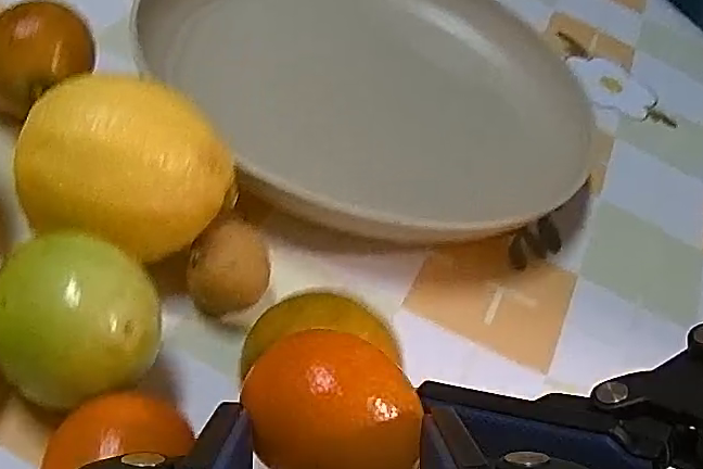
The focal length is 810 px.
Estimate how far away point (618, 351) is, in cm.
27.9
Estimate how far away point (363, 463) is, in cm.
15.3
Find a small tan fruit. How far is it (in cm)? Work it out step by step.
Location: (227, 260)
Opposite edges: (228, 216), (228, 313)
Size in the image = 313 − 216 = 97 px
Actual size ≈ 2.9 cm
Distance from the camera = focal length × actual size ÷ size in the image = 810 × 2.9 ÷ 97 = 24.2 cm
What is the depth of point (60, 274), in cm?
18.9
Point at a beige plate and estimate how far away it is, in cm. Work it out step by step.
Location: (383, 98)
Opposite edges: (138, 0), (582, 181)
Size in the image = √((582 − 138)² + (181 − 0)²) = 479 px
Actual size ≈ 19.0 cm
Distance from the camera = focal length × actual size ÷ size in the image = 810 × 19.0 ÷ 479 = 32.1 cm
